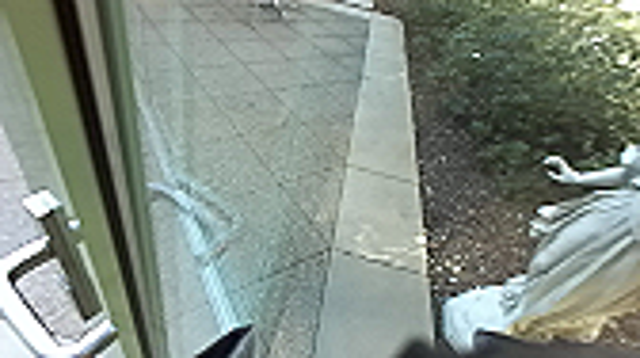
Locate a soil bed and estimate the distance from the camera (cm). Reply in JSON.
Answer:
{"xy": [478, 230], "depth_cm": 169.7}

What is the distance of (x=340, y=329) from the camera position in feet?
3.77

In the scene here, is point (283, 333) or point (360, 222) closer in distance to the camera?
point (283, 333)

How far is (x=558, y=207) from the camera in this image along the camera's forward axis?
0.99 metres

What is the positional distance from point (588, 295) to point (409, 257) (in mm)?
661

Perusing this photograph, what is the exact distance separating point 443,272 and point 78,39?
5.030 feet

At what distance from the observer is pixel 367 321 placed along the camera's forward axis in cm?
118.8

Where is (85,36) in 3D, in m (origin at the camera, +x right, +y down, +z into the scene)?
(-0.119, -0.074, 0.177)

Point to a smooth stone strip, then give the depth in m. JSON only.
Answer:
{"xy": [371, 192], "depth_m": 1.702}

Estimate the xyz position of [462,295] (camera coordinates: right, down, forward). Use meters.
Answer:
(0.530, 0.424, 1.264)

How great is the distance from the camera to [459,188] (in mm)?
1907

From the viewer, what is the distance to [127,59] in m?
0.23

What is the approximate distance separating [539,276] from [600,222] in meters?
0.22

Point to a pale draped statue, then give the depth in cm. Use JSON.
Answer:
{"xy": [580, 249], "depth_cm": 84.8}

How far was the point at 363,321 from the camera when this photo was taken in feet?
3.89

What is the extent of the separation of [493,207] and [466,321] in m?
0.84

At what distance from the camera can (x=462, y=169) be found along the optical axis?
6.661 feet

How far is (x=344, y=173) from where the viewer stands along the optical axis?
5.729 feet

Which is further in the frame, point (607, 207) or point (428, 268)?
point (428, 268)

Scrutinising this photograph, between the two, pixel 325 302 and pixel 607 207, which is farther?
pixel 325 302
